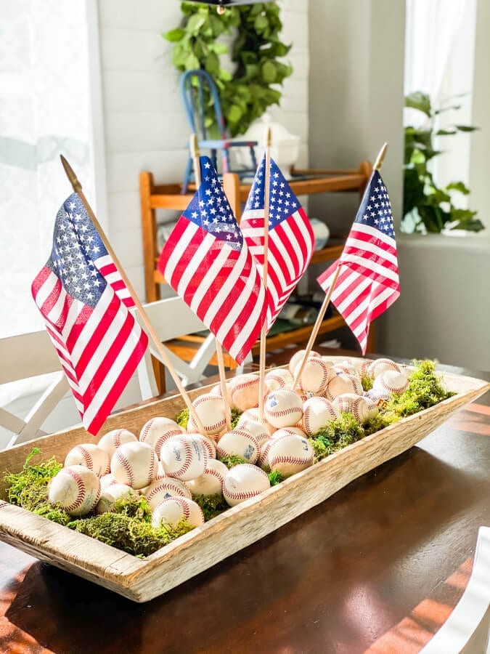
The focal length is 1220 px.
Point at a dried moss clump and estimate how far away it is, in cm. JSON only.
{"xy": [129, 532], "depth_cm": 174.3}
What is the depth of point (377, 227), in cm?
230.0
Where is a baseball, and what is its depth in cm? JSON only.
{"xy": [177, 512], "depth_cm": 178.6}
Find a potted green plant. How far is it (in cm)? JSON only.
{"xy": [422, 180], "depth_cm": 480.8}
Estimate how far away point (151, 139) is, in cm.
370.2
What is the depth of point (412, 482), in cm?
210.6
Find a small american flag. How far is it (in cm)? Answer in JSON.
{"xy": [88, 315], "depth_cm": 195.6}
